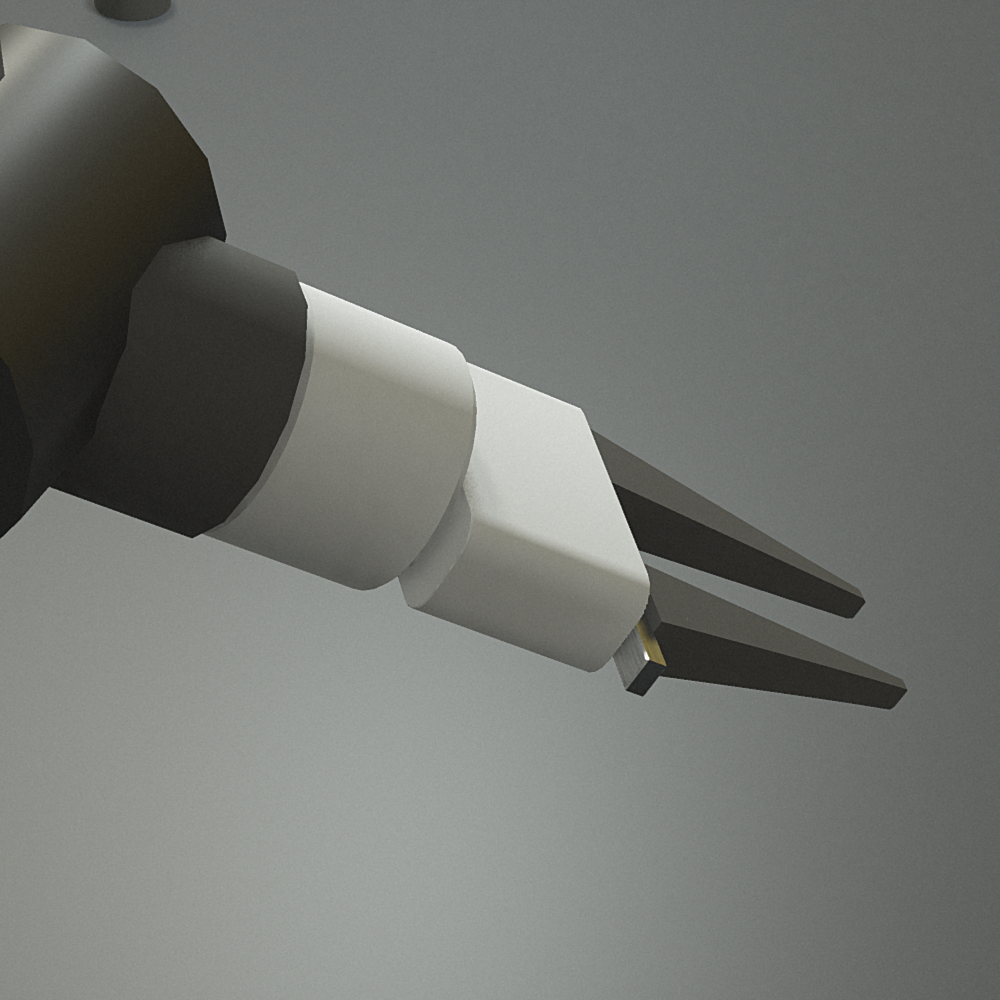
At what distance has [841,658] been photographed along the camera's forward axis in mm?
821

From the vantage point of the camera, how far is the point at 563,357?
112.8 centimetres

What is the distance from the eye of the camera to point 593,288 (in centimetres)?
116.5

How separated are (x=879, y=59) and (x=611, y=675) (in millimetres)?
413

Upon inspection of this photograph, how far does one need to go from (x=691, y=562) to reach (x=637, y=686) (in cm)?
7.9

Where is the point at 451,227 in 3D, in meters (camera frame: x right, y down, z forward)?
(-0.018, -0.098, 1.195)

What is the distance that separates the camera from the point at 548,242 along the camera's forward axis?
118.9cm

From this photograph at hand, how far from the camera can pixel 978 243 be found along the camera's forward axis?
120.0 cm

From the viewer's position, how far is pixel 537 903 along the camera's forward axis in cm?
90.6

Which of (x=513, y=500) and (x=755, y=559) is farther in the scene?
(x=755, y=559)

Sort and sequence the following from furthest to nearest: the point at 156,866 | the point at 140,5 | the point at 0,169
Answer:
the point at 140,5
the point at 156,866
the point at 0,169

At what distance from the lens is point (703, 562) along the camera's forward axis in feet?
2.76

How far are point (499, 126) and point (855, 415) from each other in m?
0.22

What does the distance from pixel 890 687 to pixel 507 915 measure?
13.8 centimetres

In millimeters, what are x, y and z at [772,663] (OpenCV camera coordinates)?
(66, 40, 802)

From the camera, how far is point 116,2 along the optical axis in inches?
51.57

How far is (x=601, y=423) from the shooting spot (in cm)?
109.7

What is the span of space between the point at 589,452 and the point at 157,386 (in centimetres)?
13.4

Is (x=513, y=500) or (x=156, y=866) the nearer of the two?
(x=513, y=500)

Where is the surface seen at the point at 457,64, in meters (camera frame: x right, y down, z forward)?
(-0.017, -0.171, 1.295)

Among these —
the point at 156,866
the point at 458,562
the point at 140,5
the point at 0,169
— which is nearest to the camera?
the point at 0,169
